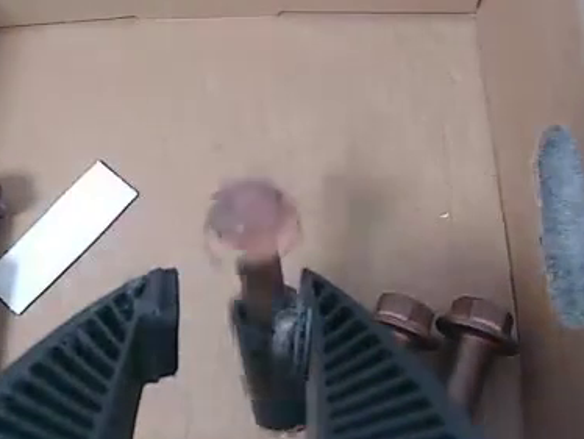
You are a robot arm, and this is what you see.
At its longest, the white paper slip measures roughly 5.0 centimetres.
Measured in 3D, the distance from the cardboard box at pixel 348,22 to the bolt at pixel 480,327 is 11.3 centimetres.
